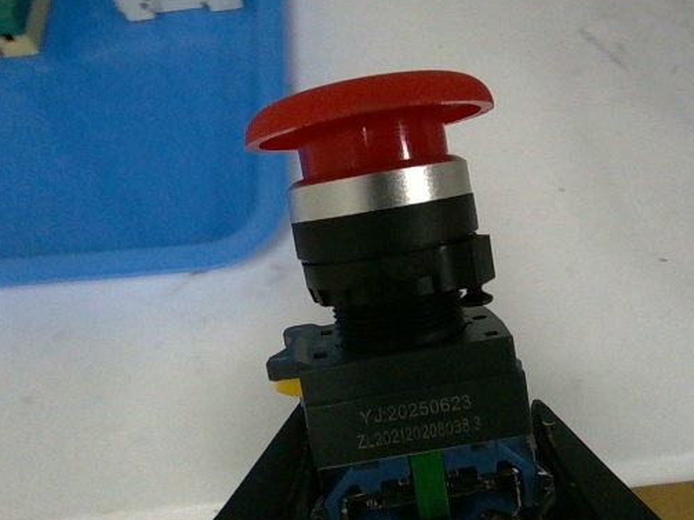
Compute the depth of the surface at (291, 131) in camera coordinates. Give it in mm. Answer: Around 76 millimetres.
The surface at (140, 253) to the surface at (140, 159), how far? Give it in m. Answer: Around 0.085 metres.
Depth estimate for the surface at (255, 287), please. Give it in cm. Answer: Around 26.9 centimetres.
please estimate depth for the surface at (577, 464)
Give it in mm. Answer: Around 77 millimetres.
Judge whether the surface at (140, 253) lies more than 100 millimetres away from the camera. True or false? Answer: True.
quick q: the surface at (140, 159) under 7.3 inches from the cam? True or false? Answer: False.
